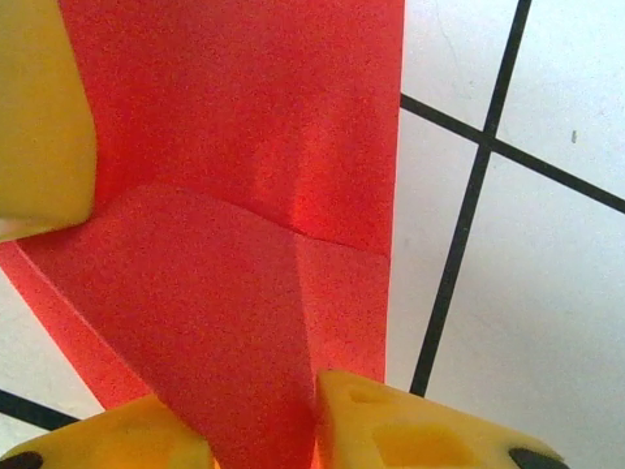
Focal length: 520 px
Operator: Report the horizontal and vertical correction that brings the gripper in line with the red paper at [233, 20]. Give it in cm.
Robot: 0.9 centimeters left / 5.8 centimeters up
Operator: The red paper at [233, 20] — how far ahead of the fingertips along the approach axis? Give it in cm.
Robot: 6.2 centimeters
